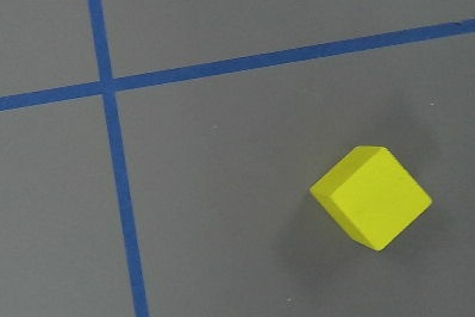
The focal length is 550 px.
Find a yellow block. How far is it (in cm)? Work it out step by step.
Location: (370, 196)
Endpoints: (340, 160), (402, 230)
Size in the image = sqrt((402 - 340)^2 + (230 - 160)^2) = 94 px
True size ≈ 6.5 cm
Distance = focal length * true size / size in the image = 550 * 6.5 / 94 = 38.0 cm
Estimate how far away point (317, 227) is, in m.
0.42
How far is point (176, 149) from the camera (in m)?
0.42
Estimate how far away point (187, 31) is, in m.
0.42
